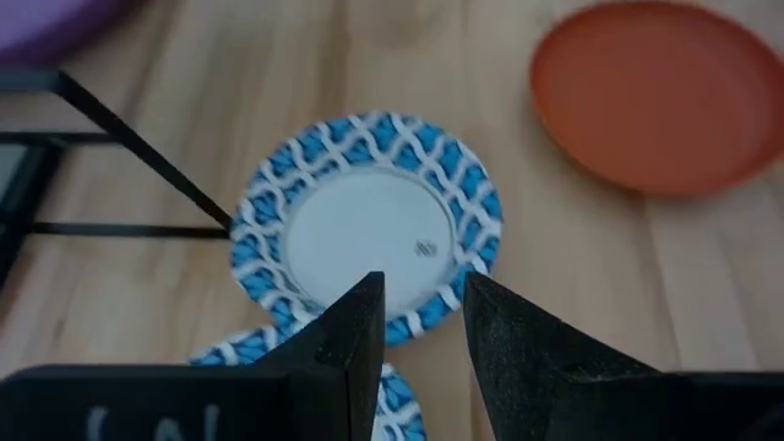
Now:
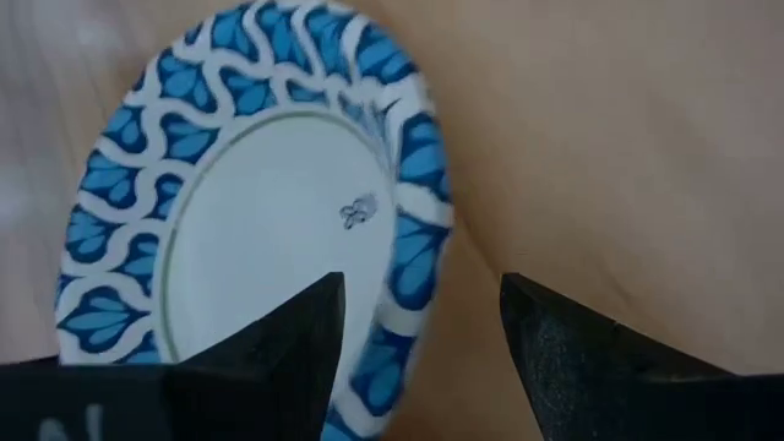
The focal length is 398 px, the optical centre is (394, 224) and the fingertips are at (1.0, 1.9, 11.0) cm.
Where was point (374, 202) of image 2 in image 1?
[435, 250]
